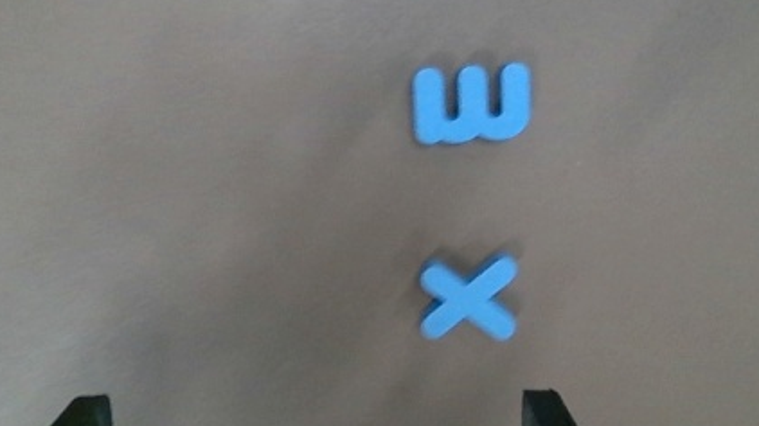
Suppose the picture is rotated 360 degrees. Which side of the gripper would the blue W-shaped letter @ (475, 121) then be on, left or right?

right

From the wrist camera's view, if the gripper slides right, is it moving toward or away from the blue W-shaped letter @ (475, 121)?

toward

